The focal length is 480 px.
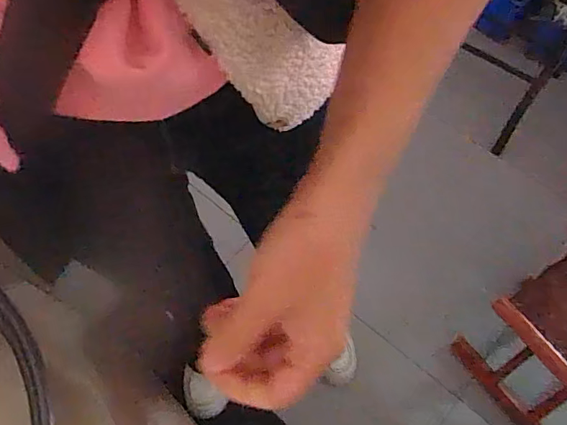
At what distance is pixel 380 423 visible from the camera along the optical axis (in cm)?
102.5

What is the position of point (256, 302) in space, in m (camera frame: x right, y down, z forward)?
(-0.012, 0.041, 0.224)

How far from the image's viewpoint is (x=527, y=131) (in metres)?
1.35

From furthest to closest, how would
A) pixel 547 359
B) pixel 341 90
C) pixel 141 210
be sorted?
pixel 547 359 > pixel 141 210 > pixel 341 90

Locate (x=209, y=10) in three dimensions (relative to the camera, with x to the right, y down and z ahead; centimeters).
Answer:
(-3.7, -10.4, 25.7)

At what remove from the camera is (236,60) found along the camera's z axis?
0.28 metres

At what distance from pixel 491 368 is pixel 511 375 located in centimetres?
4.6

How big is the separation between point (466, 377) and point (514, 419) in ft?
0.41

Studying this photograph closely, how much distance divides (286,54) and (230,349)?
7.27 inches

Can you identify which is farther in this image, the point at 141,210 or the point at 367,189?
the point at 141,210

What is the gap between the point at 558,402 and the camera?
0.89m

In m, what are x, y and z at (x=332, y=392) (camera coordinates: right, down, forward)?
(0.111, 0.409, 1.080)

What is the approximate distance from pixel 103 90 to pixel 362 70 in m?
0.13

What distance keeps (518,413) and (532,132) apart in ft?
2.67

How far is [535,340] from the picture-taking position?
2.475 ft

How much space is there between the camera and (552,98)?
1424mm

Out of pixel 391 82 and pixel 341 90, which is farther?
pixel 341 90

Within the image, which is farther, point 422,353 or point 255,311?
point 422,353

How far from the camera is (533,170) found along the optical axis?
1.28 metres

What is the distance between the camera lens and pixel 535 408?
92.5cm

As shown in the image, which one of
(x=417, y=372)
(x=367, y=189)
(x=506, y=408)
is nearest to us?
(x=367, y=189)

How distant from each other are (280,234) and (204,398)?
0.83 metres

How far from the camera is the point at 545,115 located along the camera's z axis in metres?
1.44
